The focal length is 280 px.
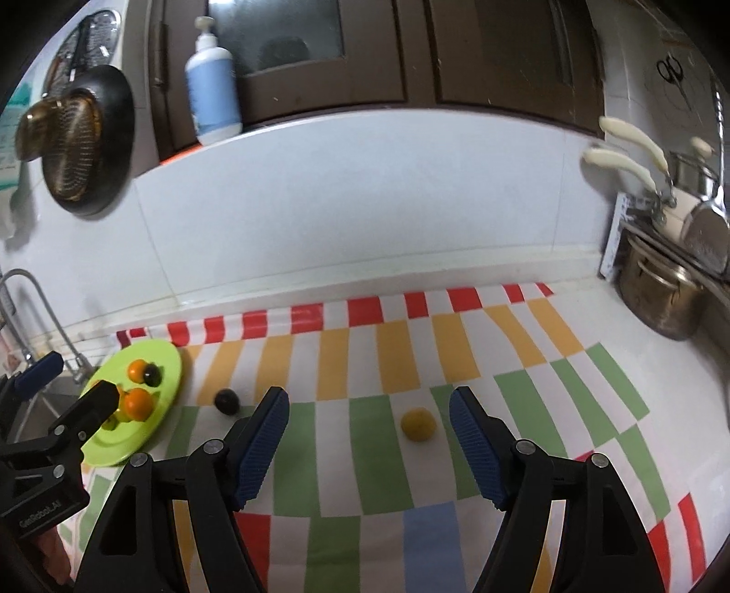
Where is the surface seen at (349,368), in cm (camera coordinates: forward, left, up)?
(29.4, 2.1, -5.8)

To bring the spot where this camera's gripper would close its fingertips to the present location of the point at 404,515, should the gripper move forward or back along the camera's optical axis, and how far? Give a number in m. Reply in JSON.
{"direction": "forward", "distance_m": 0.037}

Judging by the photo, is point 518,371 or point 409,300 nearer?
point 518,371

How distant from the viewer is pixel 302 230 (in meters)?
0.325

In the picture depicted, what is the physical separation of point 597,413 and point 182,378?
0.476 m

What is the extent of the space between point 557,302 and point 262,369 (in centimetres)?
40.3

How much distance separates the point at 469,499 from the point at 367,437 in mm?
103

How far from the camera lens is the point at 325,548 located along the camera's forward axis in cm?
14.8

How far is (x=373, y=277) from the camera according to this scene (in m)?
0.360

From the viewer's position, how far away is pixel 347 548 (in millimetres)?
148

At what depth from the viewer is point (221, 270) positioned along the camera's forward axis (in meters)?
0.340

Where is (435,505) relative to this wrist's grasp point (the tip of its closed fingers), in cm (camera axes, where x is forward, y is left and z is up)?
(4.1, -4.8, -10.6)

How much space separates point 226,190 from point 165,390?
0.248 m

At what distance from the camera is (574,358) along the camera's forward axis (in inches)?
10.21

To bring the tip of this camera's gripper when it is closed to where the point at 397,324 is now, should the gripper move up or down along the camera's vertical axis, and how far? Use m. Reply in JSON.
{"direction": "up", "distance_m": 0.024}

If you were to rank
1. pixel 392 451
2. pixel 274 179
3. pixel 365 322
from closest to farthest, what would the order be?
pixel 392 451
pixel 274 179
pixel 365 322

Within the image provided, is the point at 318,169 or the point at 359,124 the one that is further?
the point at 318,169

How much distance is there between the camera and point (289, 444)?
225 millimetres

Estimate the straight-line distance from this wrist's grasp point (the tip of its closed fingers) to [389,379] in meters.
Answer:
0.153

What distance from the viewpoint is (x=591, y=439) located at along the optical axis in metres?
0.179

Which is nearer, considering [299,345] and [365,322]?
[299,345]

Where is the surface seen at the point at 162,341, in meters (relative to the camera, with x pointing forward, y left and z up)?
(0.326, 0.299, -0.040)

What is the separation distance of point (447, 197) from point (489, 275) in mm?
126

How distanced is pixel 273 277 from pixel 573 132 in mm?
496

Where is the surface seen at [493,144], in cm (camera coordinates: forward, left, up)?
(27.8, -15.4, 21.1)

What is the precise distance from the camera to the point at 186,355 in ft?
1.085

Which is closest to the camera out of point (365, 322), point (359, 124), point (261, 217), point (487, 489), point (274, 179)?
point (487, 489)
